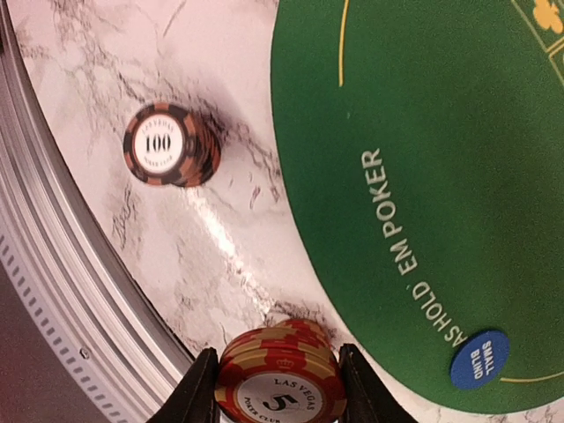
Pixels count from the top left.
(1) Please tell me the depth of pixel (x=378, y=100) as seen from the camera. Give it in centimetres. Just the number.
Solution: 14.8
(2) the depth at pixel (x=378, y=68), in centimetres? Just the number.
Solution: 14.5
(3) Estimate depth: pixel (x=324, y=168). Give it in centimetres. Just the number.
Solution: 15.6
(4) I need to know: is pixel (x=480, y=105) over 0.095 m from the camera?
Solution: Yes.
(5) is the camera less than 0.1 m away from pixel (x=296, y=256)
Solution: No.
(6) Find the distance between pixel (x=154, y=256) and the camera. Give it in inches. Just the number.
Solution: 7.0
